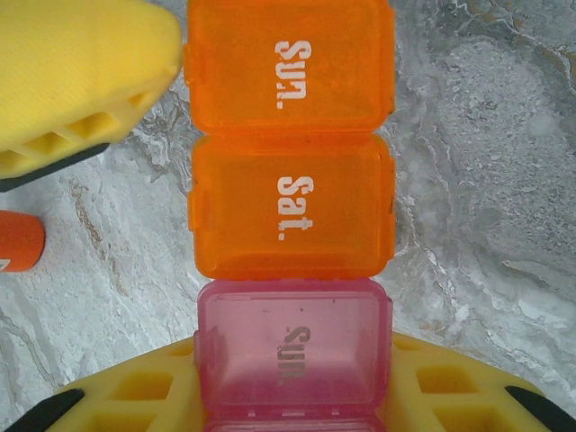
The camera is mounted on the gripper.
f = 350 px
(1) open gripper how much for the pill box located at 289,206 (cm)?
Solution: Approximately 2.8 centimeters.
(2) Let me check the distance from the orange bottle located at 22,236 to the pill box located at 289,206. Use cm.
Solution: Approximately 32.0 centimeters.
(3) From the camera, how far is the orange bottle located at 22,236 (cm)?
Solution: Approximately 29.5 centimeters.
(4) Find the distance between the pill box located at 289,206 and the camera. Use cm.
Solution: Approximately 6.8 centimeters.
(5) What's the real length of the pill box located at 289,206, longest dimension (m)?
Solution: Approximately 0.040 meters.
